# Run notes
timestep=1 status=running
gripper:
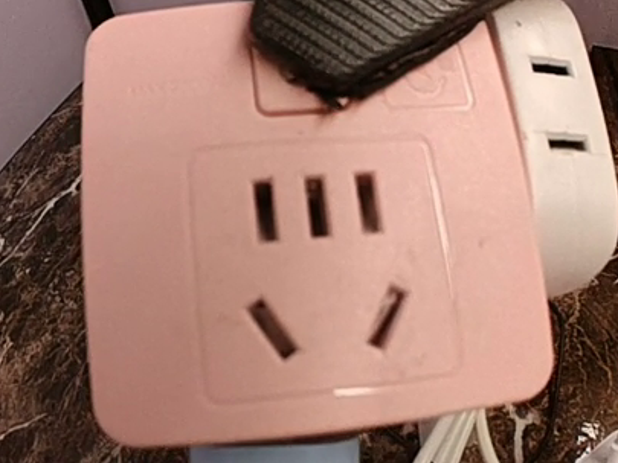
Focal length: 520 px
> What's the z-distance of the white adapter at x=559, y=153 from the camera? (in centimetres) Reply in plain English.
About 7.0 cm from the camera.
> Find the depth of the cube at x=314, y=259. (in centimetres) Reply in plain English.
The camera is 6.2 cm from the cube at x=314, y=259.
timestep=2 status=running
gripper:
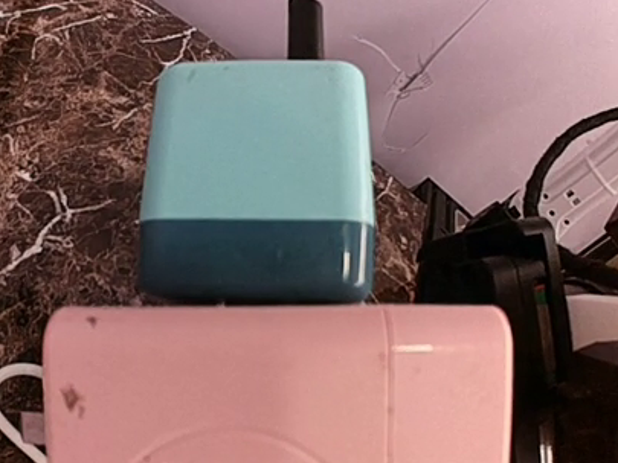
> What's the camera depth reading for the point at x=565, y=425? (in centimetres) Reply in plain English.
I'd estimate 10.1 cm.
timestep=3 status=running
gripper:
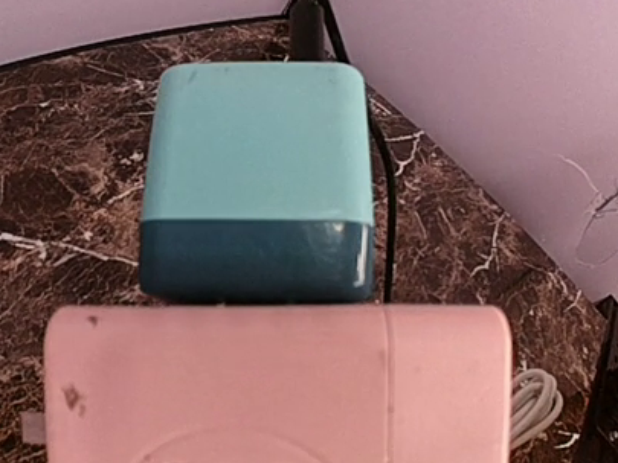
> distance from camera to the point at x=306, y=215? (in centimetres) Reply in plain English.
Depth: 8.7 cm.
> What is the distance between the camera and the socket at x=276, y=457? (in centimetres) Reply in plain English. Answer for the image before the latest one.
It's 5.7 cm away.
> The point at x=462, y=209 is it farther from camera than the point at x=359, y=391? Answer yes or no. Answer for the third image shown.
yes
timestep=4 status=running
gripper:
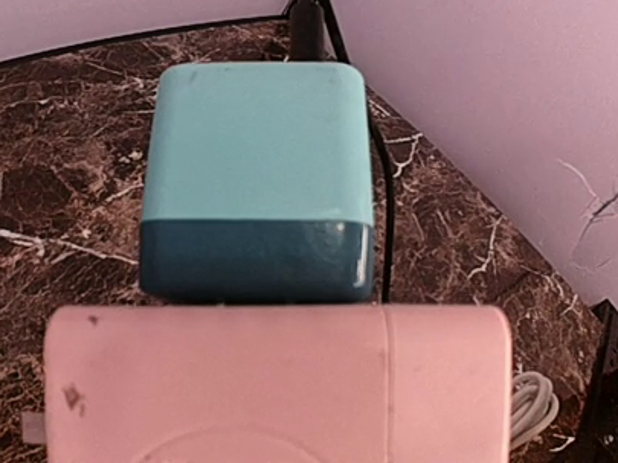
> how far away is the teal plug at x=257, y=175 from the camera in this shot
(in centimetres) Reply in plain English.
I'd estimate 8.9 cm.
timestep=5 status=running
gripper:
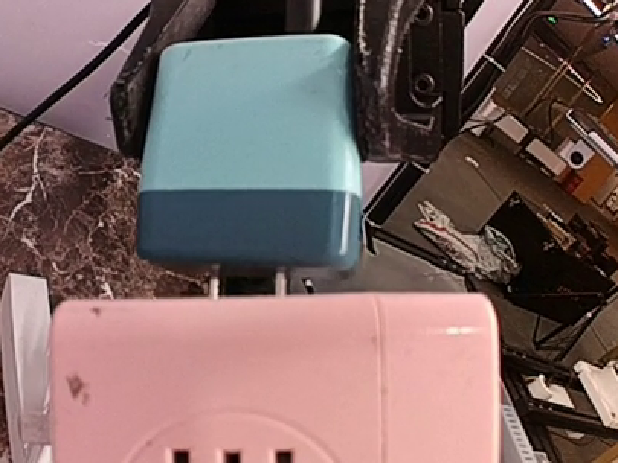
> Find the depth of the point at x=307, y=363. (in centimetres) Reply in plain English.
6.3 cm from the camera.
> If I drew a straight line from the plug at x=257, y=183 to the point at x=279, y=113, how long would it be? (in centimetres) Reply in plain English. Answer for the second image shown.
Approximately 1.4 cm.
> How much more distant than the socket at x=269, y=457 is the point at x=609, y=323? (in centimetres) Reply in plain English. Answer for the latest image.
Just about 319.8 cm.
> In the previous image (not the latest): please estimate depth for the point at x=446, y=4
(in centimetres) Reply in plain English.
It's roughly 75.3 cm from the lens.
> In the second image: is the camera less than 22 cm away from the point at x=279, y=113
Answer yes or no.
yes
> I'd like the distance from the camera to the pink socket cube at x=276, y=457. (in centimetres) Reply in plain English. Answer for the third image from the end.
That's 6.0 cm.
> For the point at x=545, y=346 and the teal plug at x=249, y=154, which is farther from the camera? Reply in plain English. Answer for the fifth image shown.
The more distant is the point at x=545, y=346.
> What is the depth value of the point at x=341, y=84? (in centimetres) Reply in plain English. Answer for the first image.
Roughly 6.3 cm.
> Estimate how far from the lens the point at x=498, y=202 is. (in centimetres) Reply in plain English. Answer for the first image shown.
Roughly 6.5 cm.
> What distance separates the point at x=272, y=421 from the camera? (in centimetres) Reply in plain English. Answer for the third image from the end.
Maybe 6.1 cm.
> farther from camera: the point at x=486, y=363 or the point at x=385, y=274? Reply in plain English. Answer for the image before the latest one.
The point at x=385, y=274 is the farther one.
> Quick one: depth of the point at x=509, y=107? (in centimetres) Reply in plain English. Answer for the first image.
7.1 cm.
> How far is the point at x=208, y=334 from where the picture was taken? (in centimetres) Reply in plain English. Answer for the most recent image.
It's roughly 6.4 cm from the lens.
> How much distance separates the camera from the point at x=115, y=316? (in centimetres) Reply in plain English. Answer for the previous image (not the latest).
Around 6.6 cm.
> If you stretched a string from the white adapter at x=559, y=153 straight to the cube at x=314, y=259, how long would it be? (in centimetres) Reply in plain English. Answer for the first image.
That's roughly 3.9 cm.
